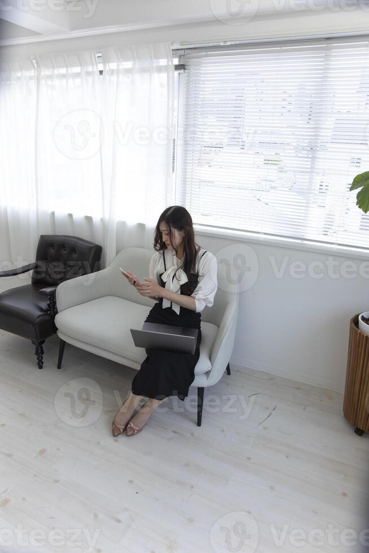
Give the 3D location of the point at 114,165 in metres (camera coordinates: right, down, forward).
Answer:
(-0.55, -0.86, 2.87)

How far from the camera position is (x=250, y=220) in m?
2.63

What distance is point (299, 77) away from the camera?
90.0 inches

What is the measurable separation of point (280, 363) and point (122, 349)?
3.86 ft

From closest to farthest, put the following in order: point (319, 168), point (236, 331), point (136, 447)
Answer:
point (136, 447) < point (319, 168) < point (236, 331)

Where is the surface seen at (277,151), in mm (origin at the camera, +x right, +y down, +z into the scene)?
(617, -826, 2441)

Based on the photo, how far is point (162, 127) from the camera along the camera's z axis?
2.66m

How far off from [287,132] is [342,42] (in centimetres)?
55

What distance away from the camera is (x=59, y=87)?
3016 millimetres

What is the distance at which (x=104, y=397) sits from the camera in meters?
2.38

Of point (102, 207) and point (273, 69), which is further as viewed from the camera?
point (102, 207)

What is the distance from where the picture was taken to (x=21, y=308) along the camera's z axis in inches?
103

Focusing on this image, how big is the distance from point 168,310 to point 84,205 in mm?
1460

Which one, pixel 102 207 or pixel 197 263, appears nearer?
pixel 197 263

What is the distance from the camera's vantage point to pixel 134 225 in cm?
296

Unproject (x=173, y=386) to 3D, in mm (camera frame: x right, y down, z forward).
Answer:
(-60, 598, 2002)

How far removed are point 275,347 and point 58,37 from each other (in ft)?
9.71

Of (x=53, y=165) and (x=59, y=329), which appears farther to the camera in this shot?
(x=53, y=165)

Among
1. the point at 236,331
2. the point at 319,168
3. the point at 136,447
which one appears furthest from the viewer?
the point at 236,331

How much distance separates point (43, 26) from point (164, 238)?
1978 mm

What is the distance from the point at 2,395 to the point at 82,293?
0.84 meters

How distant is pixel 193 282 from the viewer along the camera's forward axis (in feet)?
7.16

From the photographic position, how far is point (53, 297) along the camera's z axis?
2.59m
